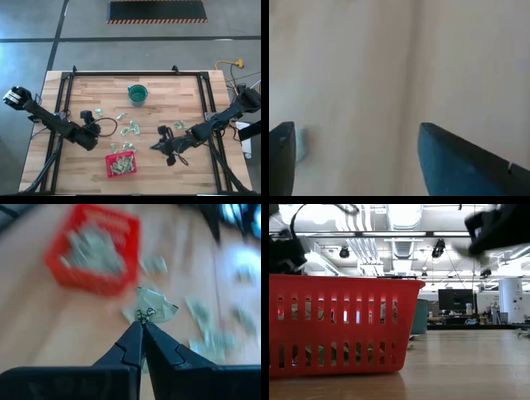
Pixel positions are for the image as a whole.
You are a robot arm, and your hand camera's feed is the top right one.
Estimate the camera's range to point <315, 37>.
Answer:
200 millimeters.
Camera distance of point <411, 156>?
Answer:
164 millimeters.
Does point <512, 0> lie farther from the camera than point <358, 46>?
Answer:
No.
